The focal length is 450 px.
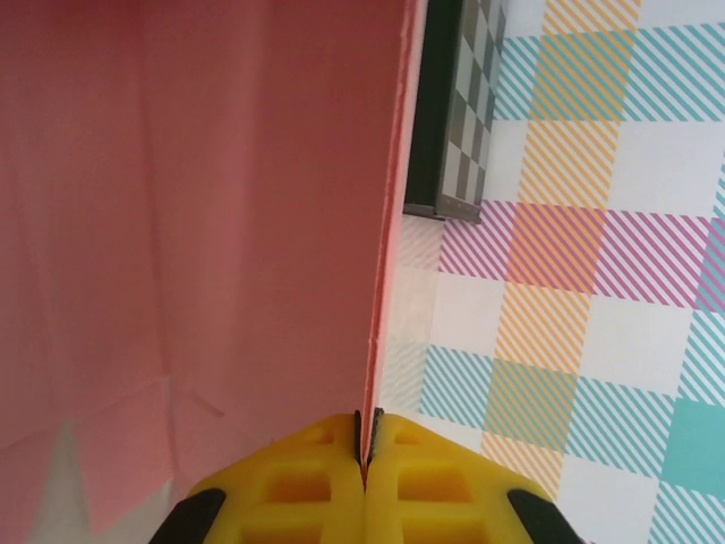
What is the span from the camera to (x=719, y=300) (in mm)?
414

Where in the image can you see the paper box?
[204,227]

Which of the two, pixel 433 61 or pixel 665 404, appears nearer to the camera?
pixel 433 61

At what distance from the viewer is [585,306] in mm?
462

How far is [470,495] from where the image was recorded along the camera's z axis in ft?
0.21

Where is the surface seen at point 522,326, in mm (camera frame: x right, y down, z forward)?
(182, 59, 489)

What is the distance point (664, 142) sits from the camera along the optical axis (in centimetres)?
42.5

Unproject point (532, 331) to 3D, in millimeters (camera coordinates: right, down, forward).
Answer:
(192, 63, 485)

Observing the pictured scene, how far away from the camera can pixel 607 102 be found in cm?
44.3

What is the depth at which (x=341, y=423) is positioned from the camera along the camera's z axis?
3.30 inches

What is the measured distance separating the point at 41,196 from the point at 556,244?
45.9cm

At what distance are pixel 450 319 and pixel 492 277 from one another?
6.9 cm

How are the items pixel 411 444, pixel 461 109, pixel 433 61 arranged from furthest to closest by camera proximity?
pixel 461 109 > pixel 433 61 > pixel 411 444

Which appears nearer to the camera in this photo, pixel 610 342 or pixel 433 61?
pixel 433 61

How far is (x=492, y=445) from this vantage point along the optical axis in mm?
510

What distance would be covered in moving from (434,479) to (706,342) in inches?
18.75

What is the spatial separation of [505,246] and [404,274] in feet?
0.47

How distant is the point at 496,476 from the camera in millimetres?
65
